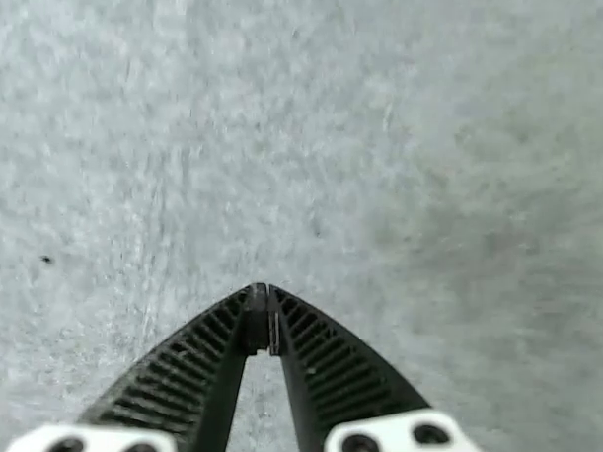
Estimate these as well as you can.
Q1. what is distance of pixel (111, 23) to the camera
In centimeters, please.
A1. 27.6 cm

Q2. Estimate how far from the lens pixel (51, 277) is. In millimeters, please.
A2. 252 mm

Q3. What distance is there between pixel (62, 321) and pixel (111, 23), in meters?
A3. 0.182 m

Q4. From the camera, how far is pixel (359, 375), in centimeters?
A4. 9.0 cm

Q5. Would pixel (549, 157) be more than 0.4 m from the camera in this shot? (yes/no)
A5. no

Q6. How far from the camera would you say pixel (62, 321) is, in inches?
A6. 9.8 in

